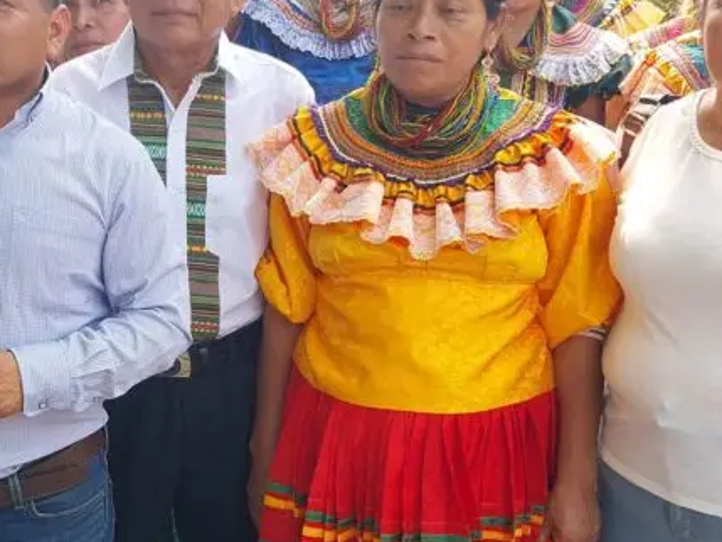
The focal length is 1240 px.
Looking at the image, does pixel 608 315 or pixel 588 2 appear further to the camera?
pixel 588 2

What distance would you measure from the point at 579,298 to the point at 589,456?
0.31 m

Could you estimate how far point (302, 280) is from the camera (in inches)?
94.1

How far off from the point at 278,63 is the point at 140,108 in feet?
1.13

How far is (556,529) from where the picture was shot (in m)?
2.39

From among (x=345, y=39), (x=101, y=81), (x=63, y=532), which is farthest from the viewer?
(x=345, y=39)

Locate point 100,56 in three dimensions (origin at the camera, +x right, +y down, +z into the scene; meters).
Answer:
(-0.55, -0.46, 2.60)

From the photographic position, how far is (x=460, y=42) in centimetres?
222

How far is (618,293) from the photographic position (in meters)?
2.34

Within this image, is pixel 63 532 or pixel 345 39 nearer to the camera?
pixel 63 532

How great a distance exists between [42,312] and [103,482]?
15.0 inches

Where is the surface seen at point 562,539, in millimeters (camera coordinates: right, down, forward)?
(372, 504, 2384)

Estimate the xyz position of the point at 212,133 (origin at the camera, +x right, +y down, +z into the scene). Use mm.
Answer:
(-299, -276, 2483)

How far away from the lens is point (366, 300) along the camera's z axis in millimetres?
2299

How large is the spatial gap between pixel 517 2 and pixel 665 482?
1.79 m

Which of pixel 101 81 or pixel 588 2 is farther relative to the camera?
pixel 588 2

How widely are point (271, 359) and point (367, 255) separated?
1.13 feet

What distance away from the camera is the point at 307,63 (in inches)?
143

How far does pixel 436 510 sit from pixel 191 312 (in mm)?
593

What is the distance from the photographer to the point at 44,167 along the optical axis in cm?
205

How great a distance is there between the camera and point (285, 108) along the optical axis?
8.53ft

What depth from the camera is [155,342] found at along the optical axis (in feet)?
6.78

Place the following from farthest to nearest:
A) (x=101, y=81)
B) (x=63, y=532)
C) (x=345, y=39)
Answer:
(x=345, y=39) → (x=101, y=81) → (x=63, y=532)
